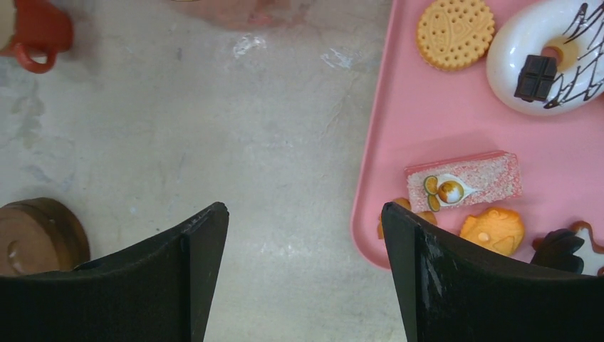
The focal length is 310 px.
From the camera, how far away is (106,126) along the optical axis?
298 mm

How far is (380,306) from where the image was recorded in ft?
0.832

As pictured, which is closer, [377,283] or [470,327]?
[470,327]

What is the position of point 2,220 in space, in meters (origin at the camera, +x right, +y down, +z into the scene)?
(-0.303, 0.044, 0.304)

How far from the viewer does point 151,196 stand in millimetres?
296

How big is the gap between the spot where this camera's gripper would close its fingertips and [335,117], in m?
0.111

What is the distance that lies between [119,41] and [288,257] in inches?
9.77

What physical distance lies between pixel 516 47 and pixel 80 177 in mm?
388

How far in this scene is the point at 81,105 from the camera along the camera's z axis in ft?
0.990

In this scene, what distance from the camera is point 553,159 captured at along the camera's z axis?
202mm

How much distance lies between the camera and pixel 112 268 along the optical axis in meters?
0.071

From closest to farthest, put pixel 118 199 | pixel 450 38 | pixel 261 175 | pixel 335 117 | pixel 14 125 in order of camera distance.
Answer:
pixel 450 38, pixel 335 117, pixel 261 175, pixel 118 199, pixel 14 125

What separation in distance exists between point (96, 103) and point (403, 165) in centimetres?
29.1

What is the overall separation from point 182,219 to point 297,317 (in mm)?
139

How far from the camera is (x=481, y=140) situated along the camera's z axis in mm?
213

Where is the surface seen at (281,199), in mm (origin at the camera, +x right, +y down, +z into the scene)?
(-22, 20, 262)

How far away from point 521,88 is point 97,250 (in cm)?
39.7

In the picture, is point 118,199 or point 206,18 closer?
point 206,18

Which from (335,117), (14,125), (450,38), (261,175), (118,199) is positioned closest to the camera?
(450,38)

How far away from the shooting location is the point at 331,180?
0.248 meters

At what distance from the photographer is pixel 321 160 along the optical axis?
0.812 ft

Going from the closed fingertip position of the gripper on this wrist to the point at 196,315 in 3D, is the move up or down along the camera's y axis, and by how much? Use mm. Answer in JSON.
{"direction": "down", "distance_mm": 34}

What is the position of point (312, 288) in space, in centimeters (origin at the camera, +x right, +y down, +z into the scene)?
(0.4, 9.7, 26.7)

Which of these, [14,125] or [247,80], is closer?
[247,80]

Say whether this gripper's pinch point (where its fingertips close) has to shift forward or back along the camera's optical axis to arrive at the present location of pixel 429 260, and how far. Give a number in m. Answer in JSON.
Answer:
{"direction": "back", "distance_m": 0.056}

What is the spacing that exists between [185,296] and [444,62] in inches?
7.91

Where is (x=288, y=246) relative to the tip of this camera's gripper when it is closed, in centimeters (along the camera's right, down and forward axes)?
(-1.6, 4.6, 11.7)
